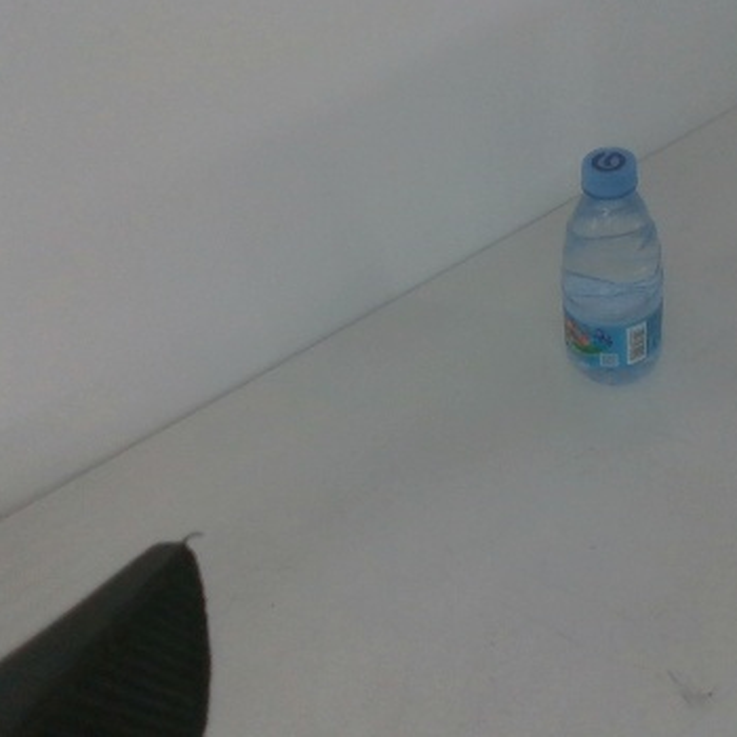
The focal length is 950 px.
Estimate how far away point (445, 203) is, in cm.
71.3
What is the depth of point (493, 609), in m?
0.542
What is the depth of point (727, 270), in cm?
70.7
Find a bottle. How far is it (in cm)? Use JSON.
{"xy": [613, 249], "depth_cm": 56.1}
